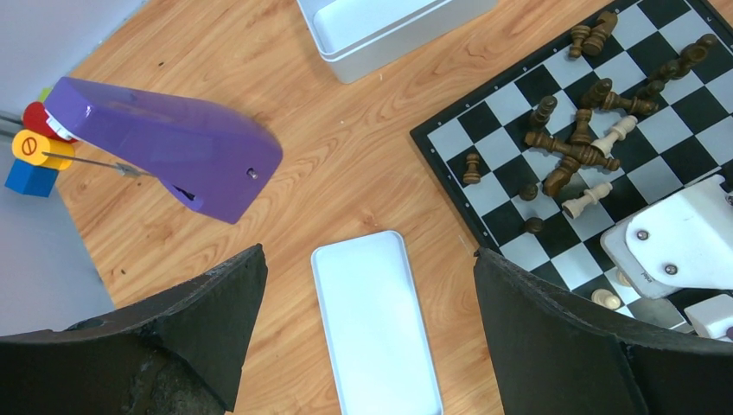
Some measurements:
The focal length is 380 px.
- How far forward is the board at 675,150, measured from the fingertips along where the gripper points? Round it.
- 16 cm
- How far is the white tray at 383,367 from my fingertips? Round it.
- 26 cm
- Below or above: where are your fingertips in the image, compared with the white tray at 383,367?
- above
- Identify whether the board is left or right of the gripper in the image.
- right
